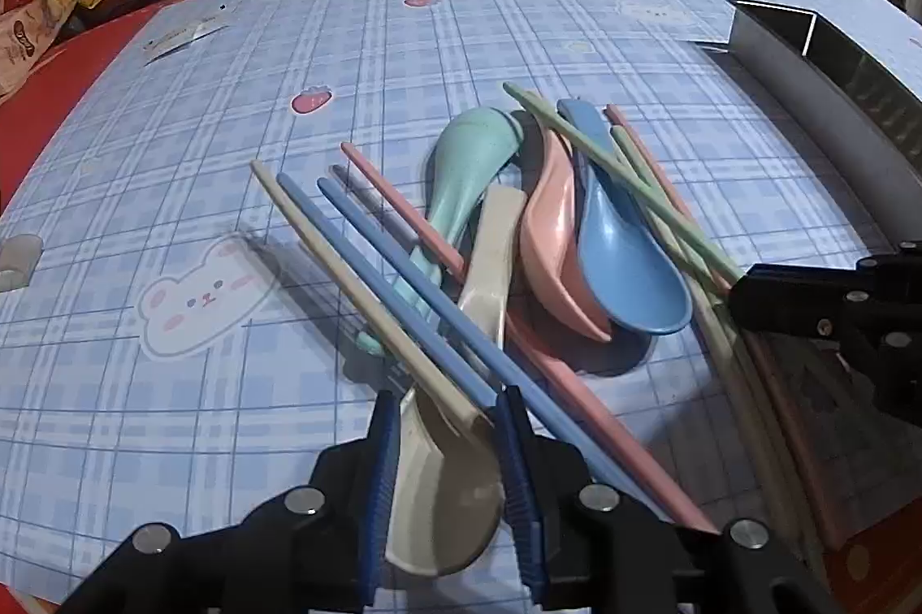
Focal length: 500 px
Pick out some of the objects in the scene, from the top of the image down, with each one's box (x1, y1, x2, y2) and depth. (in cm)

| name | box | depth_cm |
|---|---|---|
| blue spoon | [557, 100, 692, 335] | 15.9 |
| pink chopstick | [605, 105, 846, 551] | 11.4 |
| pink spoon | [519, 128, 612, 343] | 16.3 |
| blue chopstick | [276, 174, 496, 411] | 13.5 |
| beige spoon | [386, 185, 526, 577] | 11.7 |

